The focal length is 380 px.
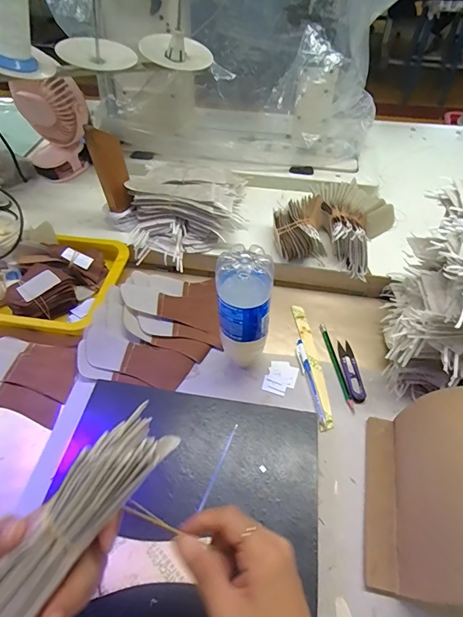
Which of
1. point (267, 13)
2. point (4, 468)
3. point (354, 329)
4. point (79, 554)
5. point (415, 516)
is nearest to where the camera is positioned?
point (79, 554)

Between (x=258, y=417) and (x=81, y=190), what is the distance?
57.1 centimetres

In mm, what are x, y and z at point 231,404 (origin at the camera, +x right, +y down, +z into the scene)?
(0, 126, 495)

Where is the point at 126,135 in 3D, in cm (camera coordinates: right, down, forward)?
(-23.1, -38.1, 83.6)

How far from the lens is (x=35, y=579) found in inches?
8.87

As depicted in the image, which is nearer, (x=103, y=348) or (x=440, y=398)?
(x=440, y=398)

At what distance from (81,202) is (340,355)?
1.805 feet

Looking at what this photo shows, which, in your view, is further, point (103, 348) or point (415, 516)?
point (103, 348)

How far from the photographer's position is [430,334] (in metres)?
0.450

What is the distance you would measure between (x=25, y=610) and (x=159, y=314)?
400mm

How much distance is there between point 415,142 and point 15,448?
981 millimetres

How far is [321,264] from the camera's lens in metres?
0.641

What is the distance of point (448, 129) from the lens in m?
0.912

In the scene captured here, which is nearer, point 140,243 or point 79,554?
point 79,554

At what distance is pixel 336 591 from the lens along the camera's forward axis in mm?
384

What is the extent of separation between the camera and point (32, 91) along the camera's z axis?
2.278 feet

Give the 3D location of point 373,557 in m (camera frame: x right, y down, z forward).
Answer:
(0.150, 0.263, 0.398)

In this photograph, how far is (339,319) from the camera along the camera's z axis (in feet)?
1.969

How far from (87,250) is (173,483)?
42.4 cm

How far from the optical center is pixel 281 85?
2.281 feet

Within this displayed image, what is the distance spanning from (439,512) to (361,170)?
636mm

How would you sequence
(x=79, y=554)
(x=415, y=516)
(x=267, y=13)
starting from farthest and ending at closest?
(x=267, y=13) → (x=415, y=516) → (x=79, y=554)

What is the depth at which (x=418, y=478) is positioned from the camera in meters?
0.409
